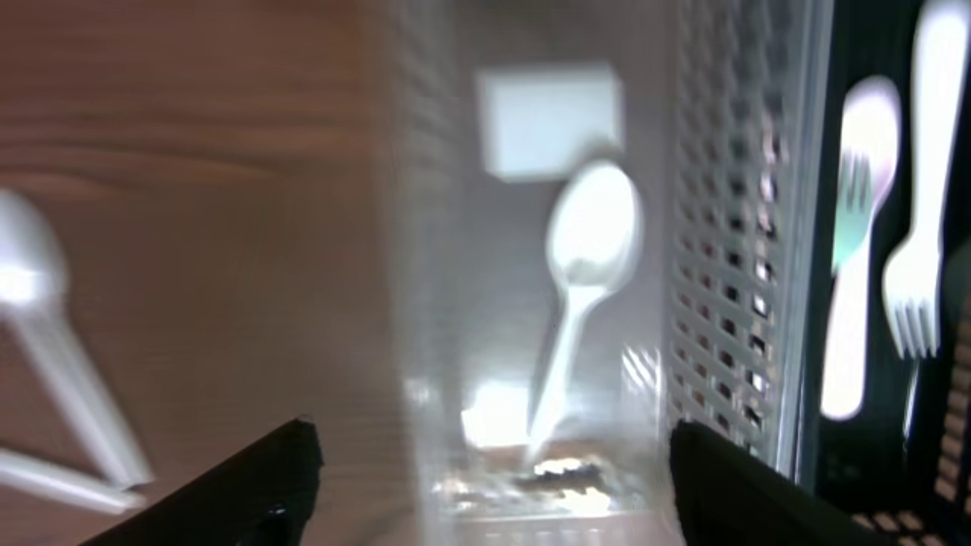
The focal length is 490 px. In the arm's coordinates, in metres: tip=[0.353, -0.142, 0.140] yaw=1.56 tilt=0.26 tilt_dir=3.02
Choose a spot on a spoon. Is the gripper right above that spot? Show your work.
Spoon: pixel (595, 232)
Spot straight below the gripper: (479, 279)
Gap right in the picture ≈ 0.057 m
Gap up in the picture ≈ 0.024 m
Picture right, in the arm's axes = (cos(yaw), sin(yaw)) = (cos(1.56), sin(1.56)) = (0.011, 1.000)
Picture up, in the arm's axes = (-sin(yaw), cos(yaw)) = (-1.000, 0.011)
Move = gap right × picture right + gap up × picture up = 0.057 × (0.011, 1.000) + 0.024 × (-1.000, 0.011) = (-0.023, 0.057) m
New position = tip + move = (0.353, -0.142) + (-0.023, 0.057) = (0.330, -0.085) m
Distance to move = √((-0.023)² + 0.057²) = 0.061 m
Lined up (within 0.02 m)? 0.061 ≥ 0.02, so no
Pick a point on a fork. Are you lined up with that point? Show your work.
Fork: pixel (912, 273)
Spot straight below the gripper: (479, 279)
Gap right in the picture ≈ 0.206 m
Gap up in the picture ≈ 0.008 m
Picture right, in the arm's axes = (cos(yaw), sin(yaw)) = (cos(1.56), sin(1.56)) = (0.011, 1.000)
Picture up, in the arm's axes = (-sin(yaw), cos(yaw)) = (-1.000, 0.011)
Move = gap right × picture right + gap up × picture up = 0.206 × (0.011, 1.000) + 0.008 × (-1.000, 0.011) = (-0.006, 0.206) m
New position = tip + move = (0.353, -0.142) + (-0.006, 0.206) = (0.347, 0.064) m
Distance to move = √((-0.006)² + 0.206²) = 0.206 m
Lined up (within 0.02 m)? 0.206 ≥ 0.02, so no
